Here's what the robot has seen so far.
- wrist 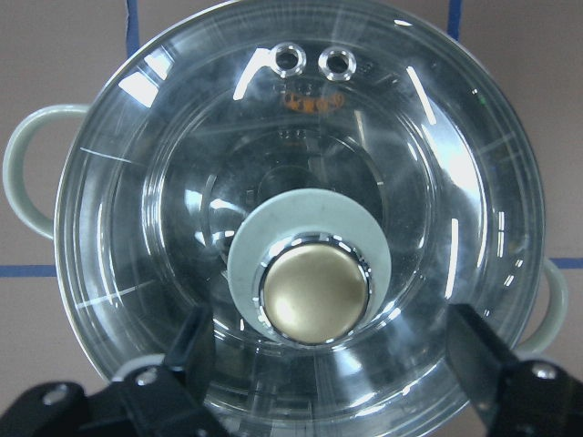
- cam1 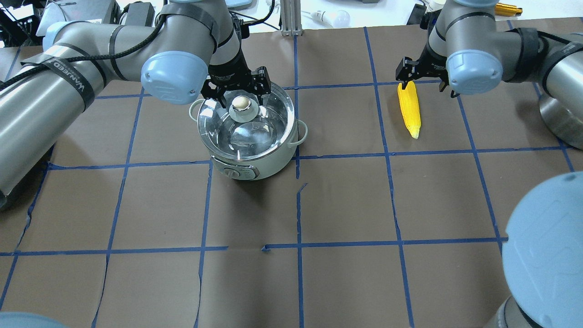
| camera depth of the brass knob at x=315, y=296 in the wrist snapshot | 0.154 m |
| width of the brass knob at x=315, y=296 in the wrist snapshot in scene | 0.039 m |
